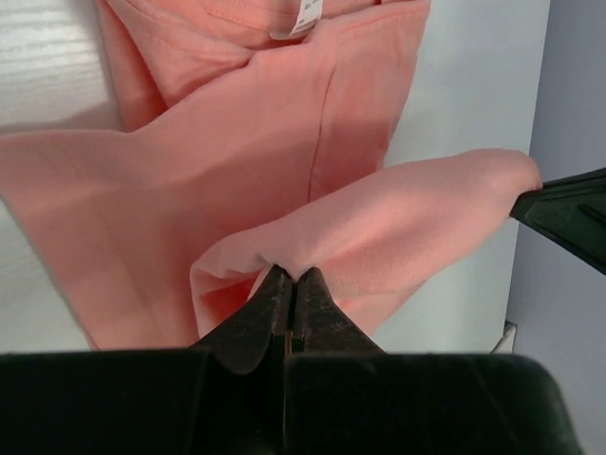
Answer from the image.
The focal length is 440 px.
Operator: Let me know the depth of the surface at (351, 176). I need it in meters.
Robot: 0.300m.
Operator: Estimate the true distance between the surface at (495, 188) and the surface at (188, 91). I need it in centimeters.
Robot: 15.3cm.
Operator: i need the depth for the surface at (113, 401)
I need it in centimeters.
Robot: 3.2cm.
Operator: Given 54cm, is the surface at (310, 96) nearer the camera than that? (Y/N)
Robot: Y.
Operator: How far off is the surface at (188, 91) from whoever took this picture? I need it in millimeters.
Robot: 191mm.
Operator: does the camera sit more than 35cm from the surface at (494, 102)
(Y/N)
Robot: Y.
